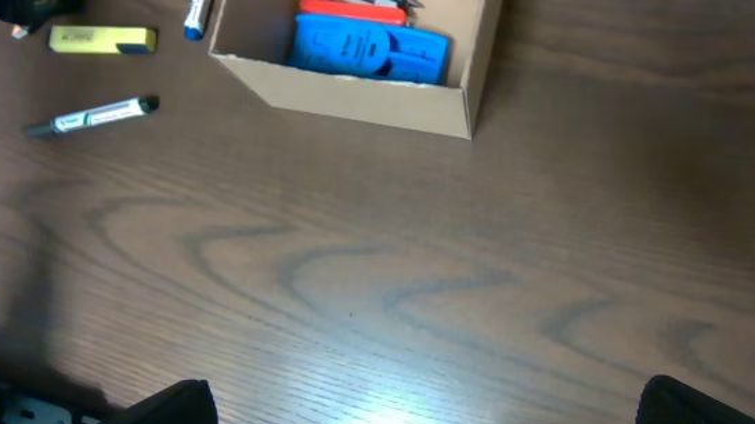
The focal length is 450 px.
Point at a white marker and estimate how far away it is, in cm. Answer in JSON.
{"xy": [191, 33], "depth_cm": 42.7}
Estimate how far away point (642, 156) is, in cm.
36.7
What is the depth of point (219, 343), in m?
0.403
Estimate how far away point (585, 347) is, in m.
0.358
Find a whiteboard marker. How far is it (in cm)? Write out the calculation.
Pixel: (136, 108)
Endpoints: (26, 132), (158, 102)
Size in the image = sqrt((158 - 26)^2 + (132 - 102)^2) = 135 px
Real size: about 13.9 cm
Distance = focal length * real size / size in the image = 450 * 13.9 / 135 = 46.3 cm
